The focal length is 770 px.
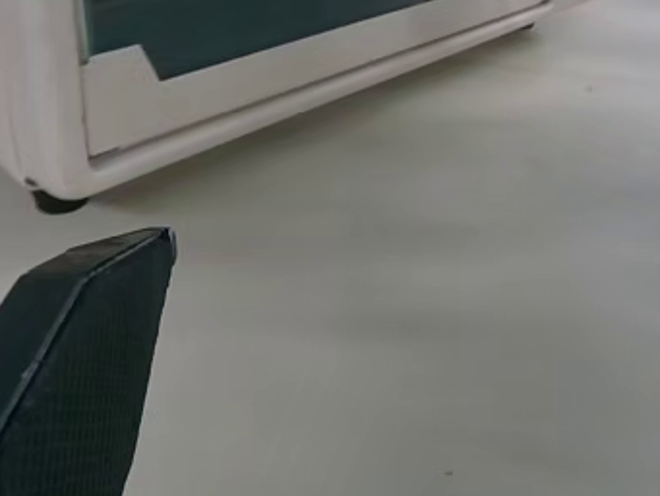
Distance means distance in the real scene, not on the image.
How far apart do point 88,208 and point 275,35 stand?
8.2 centimetres

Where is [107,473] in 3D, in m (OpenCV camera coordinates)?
(-0.023, 0.023, 0.080)

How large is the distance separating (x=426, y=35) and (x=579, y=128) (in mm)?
78

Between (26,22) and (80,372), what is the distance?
0.484ft

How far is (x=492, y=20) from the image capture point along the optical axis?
0.34 meters

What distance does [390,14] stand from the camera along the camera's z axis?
28.5 centimetres

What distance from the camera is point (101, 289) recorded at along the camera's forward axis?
7.9cm

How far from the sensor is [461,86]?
1.130 ft

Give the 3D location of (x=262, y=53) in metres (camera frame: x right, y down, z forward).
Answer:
(-0.022, -0.063, 0.246)

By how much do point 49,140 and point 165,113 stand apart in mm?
34

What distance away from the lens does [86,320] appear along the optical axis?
2.92 inches

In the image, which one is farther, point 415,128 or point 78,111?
point 415,128

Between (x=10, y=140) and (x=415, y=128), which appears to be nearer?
(x=10, y=140)

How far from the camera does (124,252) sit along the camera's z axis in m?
0.09

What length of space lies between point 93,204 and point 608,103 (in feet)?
0.77

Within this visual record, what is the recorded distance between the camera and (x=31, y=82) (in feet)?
0.66

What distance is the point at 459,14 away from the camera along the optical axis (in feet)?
1.04

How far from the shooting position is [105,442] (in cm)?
8.0

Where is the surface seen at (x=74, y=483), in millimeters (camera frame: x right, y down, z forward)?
(-24, 22, 73)
